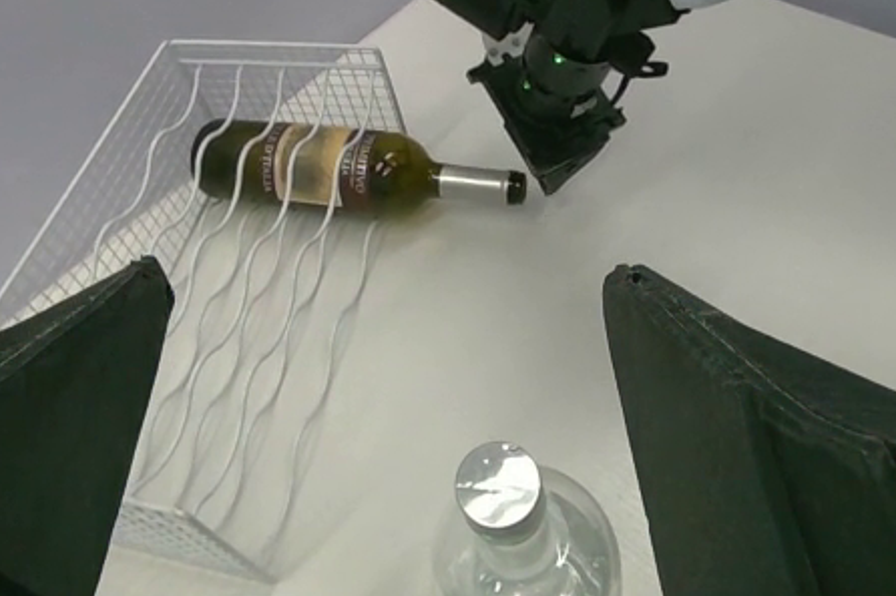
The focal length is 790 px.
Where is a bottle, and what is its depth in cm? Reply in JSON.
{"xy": [525, 550], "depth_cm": 31.1}
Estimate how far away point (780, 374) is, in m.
0.09
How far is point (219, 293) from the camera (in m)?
0.68
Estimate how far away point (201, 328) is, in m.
0.66
